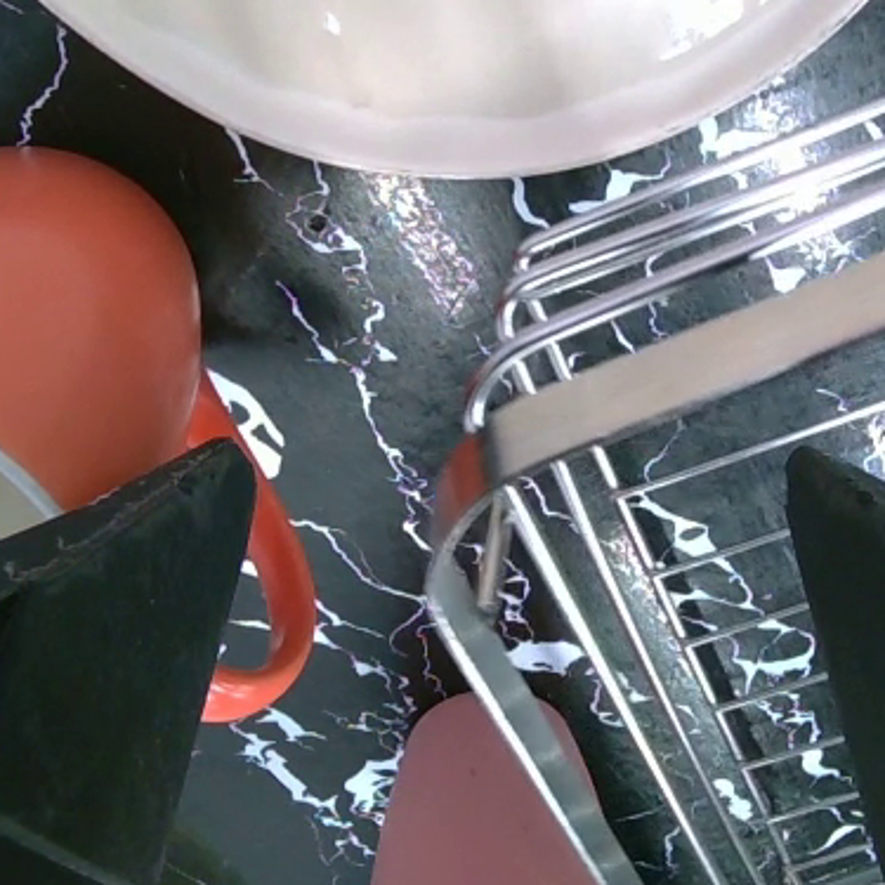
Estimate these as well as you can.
In a NumPy image array indexed as img[row, col] with row 0 at the top, is the row index of the pink mug at [475, 820] larger than that of the orange mug at [3, 277]? Answer: yes
Moving straight at a fixed speed, which of the orange mug at [3, 277] or the pink mug at [475, 820] would take the camera fewer seconds to touch? Answer: the orange mug
Suppose the orange mug at [3, 277] were placed in the pink mug at [475, 820]'s spot. Would it appear larger in the camera image than it does now? Answer: no
Nudging the orange mug at [3, 277] so it sits further from the image's vertical centre line means moving it which way, left or right? Answer: left
Suppose a robot drags the orange mug at [3, 277] a little to the left. Relative to the image, is that toward the centre or away from the centre? Answer: away from the centre
Suppose the gripper picks items starting from the bottom of the frame and working up. Which of the orange mug at [3, 277] or the pink mug at [475, 820] does it pick second? Answer: the orange mug
